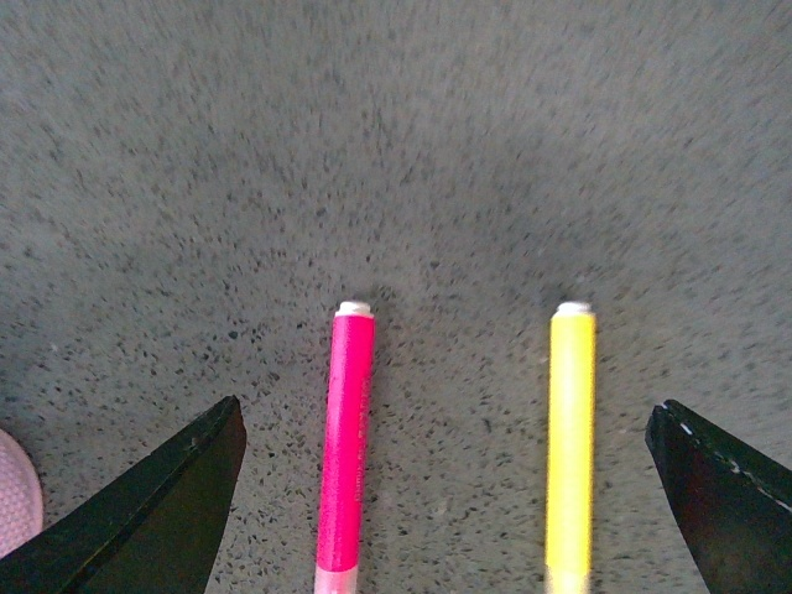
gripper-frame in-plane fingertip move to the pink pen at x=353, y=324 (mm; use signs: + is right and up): (-24, -29)
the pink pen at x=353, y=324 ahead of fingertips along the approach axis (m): 0.08
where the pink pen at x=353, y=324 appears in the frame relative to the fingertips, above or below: above
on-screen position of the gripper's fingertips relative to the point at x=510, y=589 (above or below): above
